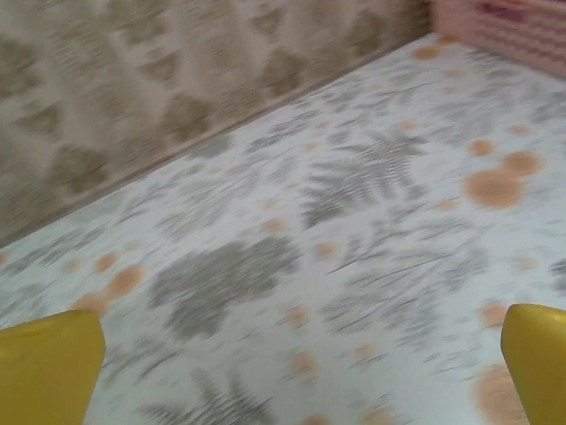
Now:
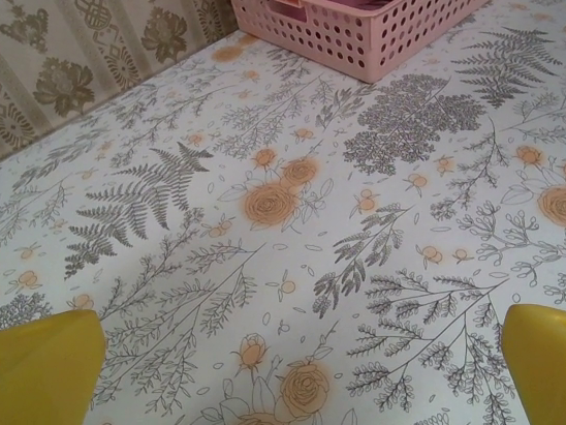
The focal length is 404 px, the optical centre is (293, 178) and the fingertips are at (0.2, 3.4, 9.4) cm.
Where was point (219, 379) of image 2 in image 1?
[466, 331]
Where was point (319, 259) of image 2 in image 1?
[556, 243]
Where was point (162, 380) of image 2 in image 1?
[410, 322]
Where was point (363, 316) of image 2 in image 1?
out of view
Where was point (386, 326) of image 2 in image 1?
out of view
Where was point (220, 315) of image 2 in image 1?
[459, 278]
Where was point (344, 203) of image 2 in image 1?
out of view
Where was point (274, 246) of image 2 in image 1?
[505, 227]
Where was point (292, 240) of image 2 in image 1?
[524, 223]
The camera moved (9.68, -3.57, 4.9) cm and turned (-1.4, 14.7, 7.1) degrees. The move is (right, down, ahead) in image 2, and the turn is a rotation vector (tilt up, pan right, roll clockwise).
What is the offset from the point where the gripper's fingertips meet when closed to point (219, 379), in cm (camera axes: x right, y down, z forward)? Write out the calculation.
In image 1: (466, 331)
Lens distortion: small
Corrected for the turn = (466, 331) rotated by (1.4, -14.7, -7.1) degrees = (368, 294)
Shift in x = 368 - 219 = 149 px
Pixels from centre = 368 - 293 = 75 px
Depth = (focal length · move right - pixels from centre · move ahead) / shift = (404 · 9.68 - 75 · 4.9) / 149 = (3910.72 - 367.5) / 149 = 3543.22 / 149 = 23.8 cm
Right of the camera ≈ -4.4 cm
Down from the camera ≈ 12.0 cm
From the fingertips = (right, down, depth) - fingertips = (-4.4, 12.0, 23.8) - (0.2, 3.4, 9.4) = (-4.6, 8.6, 14.4) cm
Between the fingers? no
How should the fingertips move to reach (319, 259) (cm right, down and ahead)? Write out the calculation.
In image 1: (556, 243)
Lens distortion: small
Corrected for the turn = (556, 243) rotated by (1.4, -14.7, -7.1) degrees = (431, 203)
Shift in x = 431 - 319 = 112 px
Pixels from centre = 431 - 293 = 138 px
Depth = (focal length · move right - pixels from centre · move ahead) / shift = (404 · 9.68 - 138 · 4.9) / 112 = (3910.72 - 676.2) / 112 = 3234.52 / 112 = 28.9 cm
Right of the camera = (x - centre x) · depth / focal length = (319 - 293) · 28.9 / 404 = 1.9 cm
Down from the camera = (y - centre y) · depth / focal length = (259 - 178) · 28.9 / 404 = 5.8 cm
From the fingertips = (right, down, depth) - fingertips = (1.9, 5.8, 28.9) - (0.2, 3.4, 9.4) = (1.7, 2.4, 19.5) cm
Between the fingers? no
